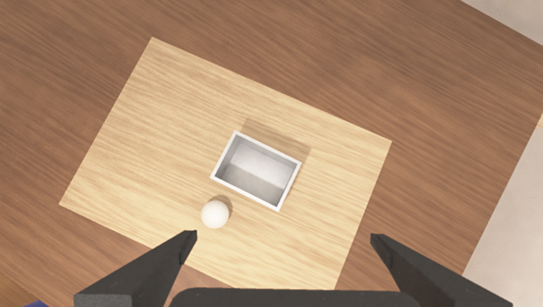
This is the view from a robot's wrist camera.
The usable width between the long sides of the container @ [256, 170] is 7 centimetres.
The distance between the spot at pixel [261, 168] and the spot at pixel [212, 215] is 11 centimetres.
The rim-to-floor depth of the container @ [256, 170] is 7 centimetres.
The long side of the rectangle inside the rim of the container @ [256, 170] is 10 centimetres.
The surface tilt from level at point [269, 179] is 0 degrees.
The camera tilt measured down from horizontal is 81 degrees.
